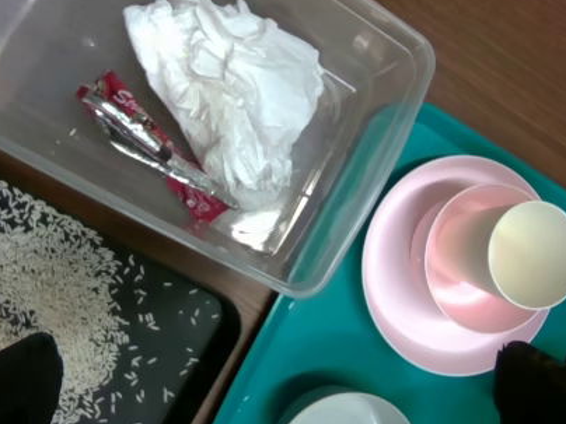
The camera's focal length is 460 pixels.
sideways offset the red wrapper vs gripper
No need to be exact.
left by 6 cm
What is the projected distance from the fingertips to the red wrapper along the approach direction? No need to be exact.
23 cm
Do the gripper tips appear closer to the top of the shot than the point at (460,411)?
yep
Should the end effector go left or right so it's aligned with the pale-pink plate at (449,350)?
right
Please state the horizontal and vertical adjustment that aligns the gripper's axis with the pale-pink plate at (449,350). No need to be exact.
right by 15 cm; down by 22 cm
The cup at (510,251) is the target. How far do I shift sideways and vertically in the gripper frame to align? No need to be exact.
right by 16 cm; down by 10 cm
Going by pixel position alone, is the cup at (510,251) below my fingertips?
nope
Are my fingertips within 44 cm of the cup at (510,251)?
yep
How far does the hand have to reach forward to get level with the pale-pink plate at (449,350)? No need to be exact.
23 cm
